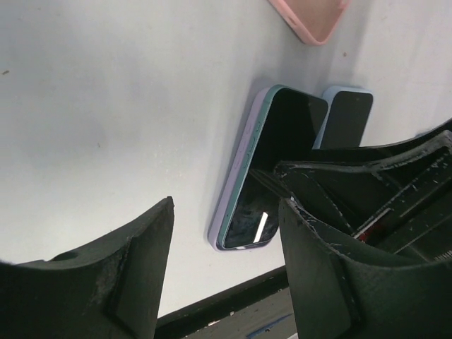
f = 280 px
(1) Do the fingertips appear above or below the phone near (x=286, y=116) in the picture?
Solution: below
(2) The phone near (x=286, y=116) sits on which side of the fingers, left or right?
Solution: right
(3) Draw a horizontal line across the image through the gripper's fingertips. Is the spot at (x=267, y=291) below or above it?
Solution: below
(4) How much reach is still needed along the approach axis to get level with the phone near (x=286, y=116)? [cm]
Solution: about 8.7 cm
